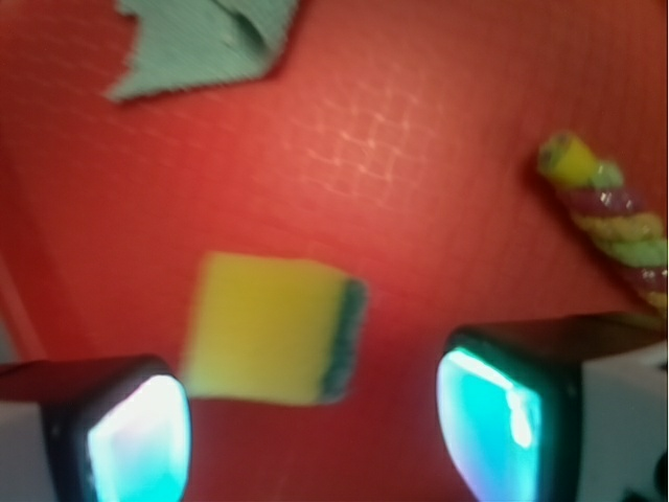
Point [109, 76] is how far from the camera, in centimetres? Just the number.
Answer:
12.2
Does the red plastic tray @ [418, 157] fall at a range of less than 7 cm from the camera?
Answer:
No
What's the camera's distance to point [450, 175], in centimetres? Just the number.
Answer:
11.7
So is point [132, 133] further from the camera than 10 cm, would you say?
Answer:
Yes
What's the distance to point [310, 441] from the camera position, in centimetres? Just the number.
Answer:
12.4
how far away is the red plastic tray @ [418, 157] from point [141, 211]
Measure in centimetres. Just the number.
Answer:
10.1
